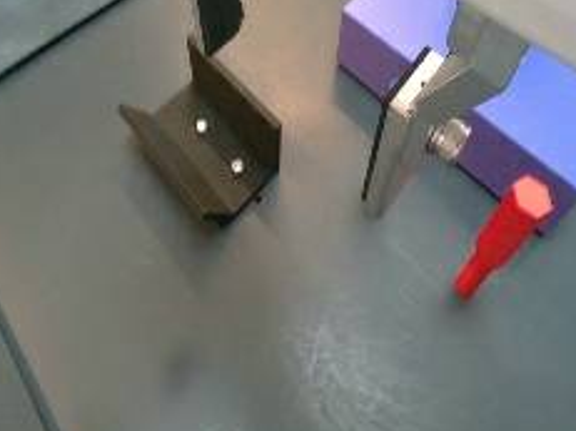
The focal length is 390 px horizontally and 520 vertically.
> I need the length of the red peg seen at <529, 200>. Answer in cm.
It's about 9.5 centimetres long.
